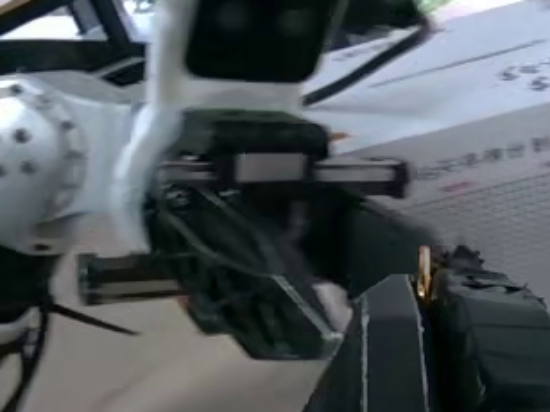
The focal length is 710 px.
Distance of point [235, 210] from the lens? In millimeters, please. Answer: 180
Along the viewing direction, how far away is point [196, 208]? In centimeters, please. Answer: 18.7
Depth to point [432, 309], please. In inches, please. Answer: 3.3
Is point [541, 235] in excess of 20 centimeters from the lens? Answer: Yes.
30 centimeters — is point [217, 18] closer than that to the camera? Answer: Yes.
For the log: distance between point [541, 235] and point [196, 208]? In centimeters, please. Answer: 23.6
